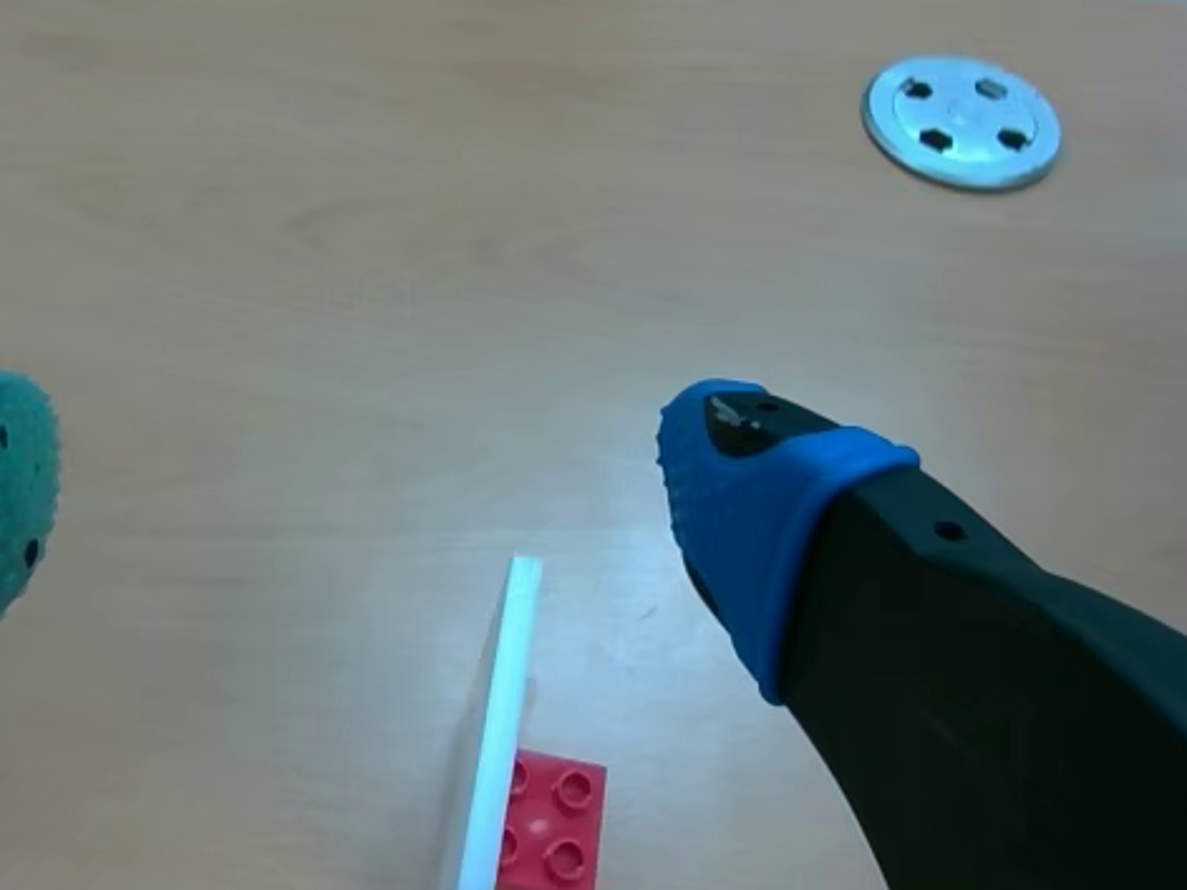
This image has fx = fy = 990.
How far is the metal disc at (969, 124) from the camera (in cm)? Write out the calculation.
True size: about 7.6 cm
Opposite edges: (862, 97), (1056, 146)
Apparent size = sqrt((1056 - 862)^2 + (146 - 97)^2) = 200 px
Depth = focal length * true size / apparent size = 990 * 7.6 / 200 = 37.6 cm
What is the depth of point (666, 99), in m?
0.405
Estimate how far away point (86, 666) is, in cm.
27.9
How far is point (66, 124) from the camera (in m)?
0.397
